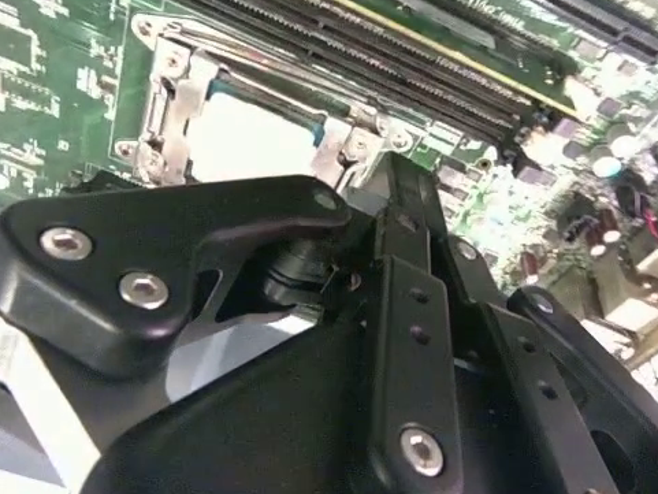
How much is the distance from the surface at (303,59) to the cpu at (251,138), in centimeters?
Roughly 3.6 centimeters in a straight line.
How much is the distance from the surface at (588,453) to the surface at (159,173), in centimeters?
Roughly 18.9 centimeters in a straight line.
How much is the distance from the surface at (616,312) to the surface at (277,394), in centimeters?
Roughly 16.9 centimeters in a straight line.
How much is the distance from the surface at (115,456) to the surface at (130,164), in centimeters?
Roughly 18.7 centimeters in a straight line.
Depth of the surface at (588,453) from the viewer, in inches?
Depth: 2.9 inches.
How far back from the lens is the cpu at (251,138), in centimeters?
19.7 centimeters, roughly.
